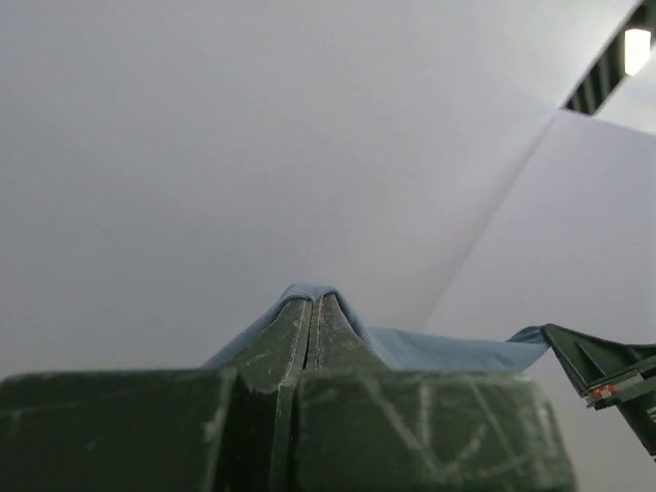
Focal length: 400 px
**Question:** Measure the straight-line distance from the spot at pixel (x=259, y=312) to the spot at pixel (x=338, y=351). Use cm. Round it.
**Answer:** 47 centimeters or so.

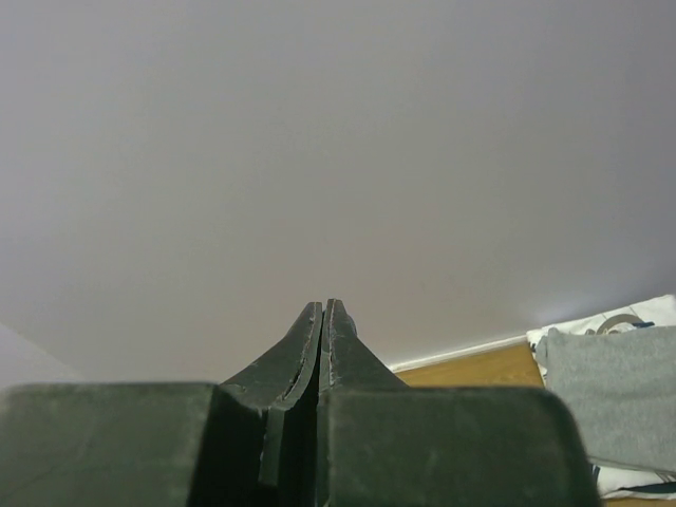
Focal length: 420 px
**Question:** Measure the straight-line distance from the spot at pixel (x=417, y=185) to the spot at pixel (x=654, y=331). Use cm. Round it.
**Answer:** 41 centimeters or so.

